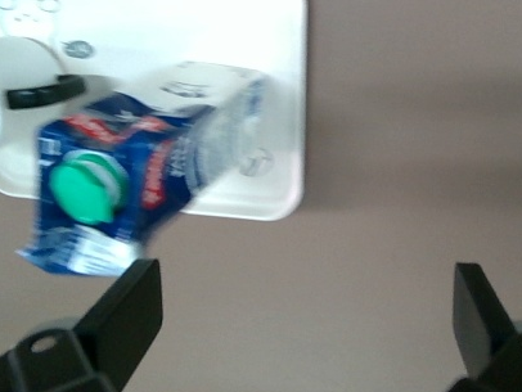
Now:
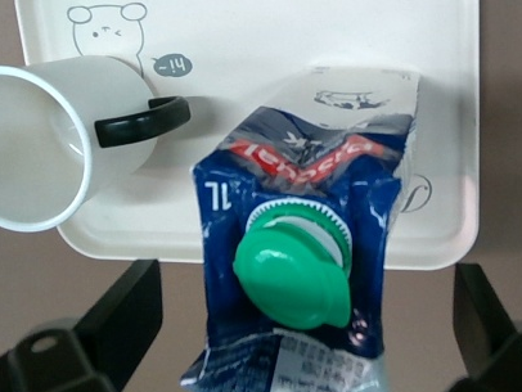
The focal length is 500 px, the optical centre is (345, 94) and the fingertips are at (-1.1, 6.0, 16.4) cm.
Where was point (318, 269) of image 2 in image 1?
[92, 190]
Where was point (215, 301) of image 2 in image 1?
[41, 207]
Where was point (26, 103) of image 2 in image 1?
out of view
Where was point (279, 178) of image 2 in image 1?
[94, 139]
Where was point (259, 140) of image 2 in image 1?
[94, 115]
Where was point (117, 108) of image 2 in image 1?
[25, 81]
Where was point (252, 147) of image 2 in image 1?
[84, 119]
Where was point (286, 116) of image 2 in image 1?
[130, 99]
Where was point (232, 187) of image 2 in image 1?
[62, 142]
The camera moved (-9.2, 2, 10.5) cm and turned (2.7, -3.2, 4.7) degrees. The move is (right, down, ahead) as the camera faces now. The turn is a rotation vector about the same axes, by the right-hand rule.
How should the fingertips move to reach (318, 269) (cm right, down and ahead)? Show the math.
Same point in image 1: (92, 190)
Lens distortion: small
With the camera's turn undone = (92, 190) rotated by (-2.7, 3.2, -4.7) degrees = (133, 231)
Shift in x = 133 - 318 = -185 px
Pixels from centre = 133 - 345 = -212 px
Depth = (focal length * move right - pixels from centre * move ahead) / shift = (500 * (-9.2) - (-212) * 10.5) / (-185) = (-4600 - (-2226)) / (-185) = -2374 / (-185) = 12.8 cm
Right of the camera = (x - centre x) * depth / focal length = (318 - 345) * 12.8 / 500 = -0.7 cm
Down from the camera = (y - centre y) * depth / focal length = (269 - 94) * 12.8 / 500 = 4.5 cm
From the fingertips = (right, down, depth) - fingertips = (-0.7, 4.5, 12.8) - (-1.1, 6.0, 16.4) = (0.4, -1.5, -3.6) cm
Is that point where the fingertips would close? no
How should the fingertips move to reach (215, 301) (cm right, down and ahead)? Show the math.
Same point in image 1: (41, 207)
Lens distortion: small
With the camera's turn undone = (41, 207) rotated by (-2.7, 3.2, -4.7) degrees = (85, 251)
Shift in x = 85 - 215 = -130 px
Pixels from centre = 85 - 345 = -260 px
Depth = (focal length * move right - pixels from centre * move ahead) / shift = (500 * (-9.2) - (-260) * 10.5) / (-130) = (-4600 - (-2730)) / (-130) = -1870 / (-130) = 14.4 cm
Right of the camera = (x - centre x) * depth / focal length = (215 - 345) * 14.4 / 500 = -3.7 cm
Down from the camera = (y - centre y) * depth / focal length = (301 - 94) * 14.4 / 500 = 6.0 cm
From the fingertips = (right, down, depth) - fingertips = (-3.7, 6.0, 14.4) - (-1.1, 6.0, 16.4) = (-2.6, 0.0, -2.0) cm
Is that point where the fingertips would close? maybe
